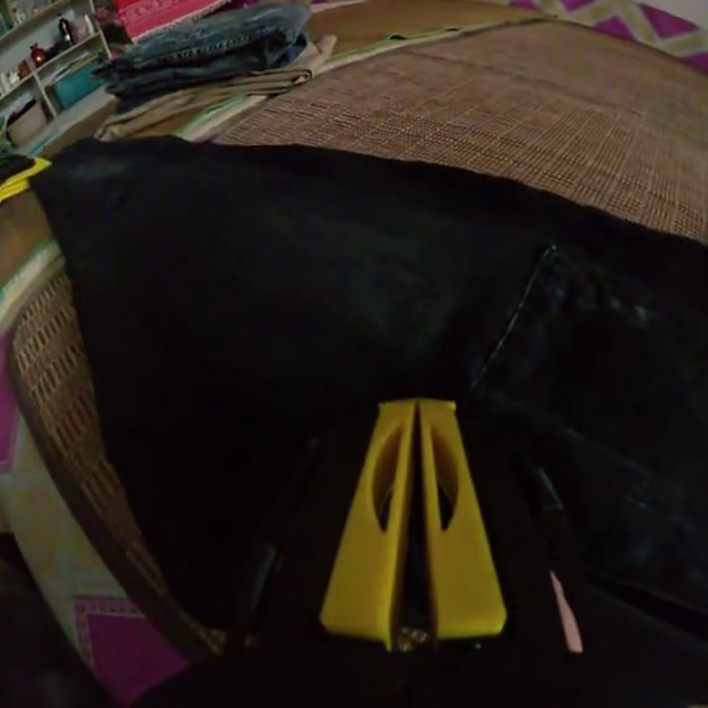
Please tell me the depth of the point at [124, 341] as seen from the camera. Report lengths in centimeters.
25.0 centimeters
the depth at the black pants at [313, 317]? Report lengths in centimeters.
22.3 centimeters
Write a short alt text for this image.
A yellow gripper above dark clothing on a woven mat, with folded clothes nearby.
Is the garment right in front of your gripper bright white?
No, it's black or very dark.
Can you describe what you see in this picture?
My yellow gripper fingers are over a dark garment spread on a brown woven mat, with a stack of folded clothes behind it and shelves of small items in the top left corner.
